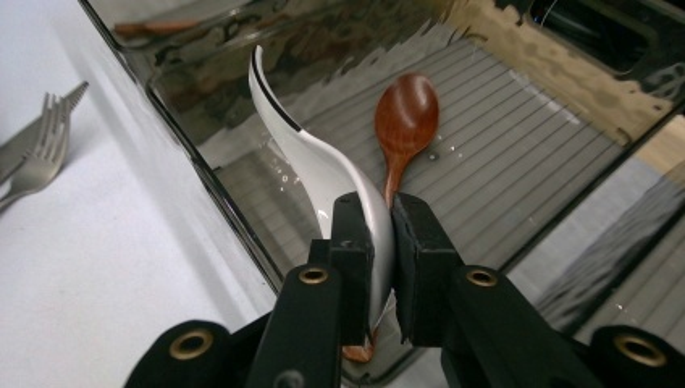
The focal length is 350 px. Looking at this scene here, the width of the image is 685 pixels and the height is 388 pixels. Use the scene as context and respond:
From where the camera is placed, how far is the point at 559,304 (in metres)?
0.18

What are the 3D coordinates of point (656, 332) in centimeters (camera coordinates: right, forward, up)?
(15.8, 17.5, -6.9)

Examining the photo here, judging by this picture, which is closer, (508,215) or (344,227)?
(344,227)

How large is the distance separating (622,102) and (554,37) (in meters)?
0.06

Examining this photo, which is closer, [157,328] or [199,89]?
[157,328]

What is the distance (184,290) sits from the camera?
0.599 ft

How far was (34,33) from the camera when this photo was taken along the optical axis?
286 mm

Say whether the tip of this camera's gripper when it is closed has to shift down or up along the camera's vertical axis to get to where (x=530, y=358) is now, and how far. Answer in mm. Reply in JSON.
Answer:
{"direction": "down", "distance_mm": 16}

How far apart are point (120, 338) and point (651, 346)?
0.656 ft

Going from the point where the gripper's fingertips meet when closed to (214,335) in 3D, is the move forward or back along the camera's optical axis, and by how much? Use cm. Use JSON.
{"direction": "back", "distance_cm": 5.6}

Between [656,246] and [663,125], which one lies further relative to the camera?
[663,125]

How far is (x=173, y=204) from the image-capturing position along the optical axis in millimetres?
208

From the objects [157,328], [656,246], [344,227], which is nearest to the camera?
[344,227]

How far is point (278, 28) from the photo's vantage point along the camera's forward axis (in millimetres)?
200

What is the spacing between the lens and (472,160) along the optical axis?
0.753ft

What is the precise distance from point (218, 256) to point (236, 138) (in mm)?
83

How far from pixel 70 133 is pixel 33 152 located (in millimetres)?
23

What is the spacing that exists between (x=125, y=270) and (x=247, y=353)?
161 millimetres

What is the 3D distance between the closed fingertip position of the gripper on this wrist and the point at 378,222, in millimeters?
24

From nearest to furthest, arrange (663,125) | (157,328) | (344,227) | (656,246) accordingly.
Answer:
1. (344,227)
2. (157,328)
3. (656,246)
4. (663,125)

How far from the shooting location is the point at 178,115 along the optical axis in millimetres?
208

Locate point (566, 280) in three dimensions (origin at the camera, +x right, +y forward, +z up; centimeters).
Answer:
(12.2, 19.0, -4.7)

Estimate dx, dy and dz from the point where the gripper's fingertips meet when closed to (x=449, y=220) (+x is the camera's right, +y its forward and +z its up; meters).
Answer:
(0.054, 0.094, -0.009)

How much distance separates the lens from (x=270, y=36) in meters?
0.20

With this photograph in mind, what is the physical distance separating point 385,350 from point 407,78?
0.539ft

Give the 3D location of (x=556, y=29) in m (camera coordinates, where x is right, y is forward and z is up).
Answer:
(0.153, 0.249, 0.117)

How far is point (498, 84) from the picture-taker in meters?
0.27
